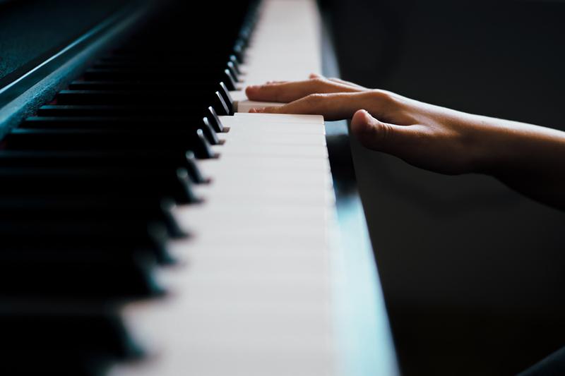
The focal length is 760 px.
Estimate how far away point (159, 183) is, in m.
0.316
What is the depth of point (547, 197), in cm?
49.1
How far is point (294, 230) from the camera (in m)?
0.301
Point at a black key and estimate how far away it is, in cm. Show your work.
Position in the image: (109, 140)
Endpoints: (4, 139), (209, 144)
Apparent size = √((209 - 4)² + (144 - 139)²) = 205 px
Real size ≈ 9.5 cm
Distance from the camera = focal length × real size / apparent size = 760 × 9.5 / 205 = 35.2 cm
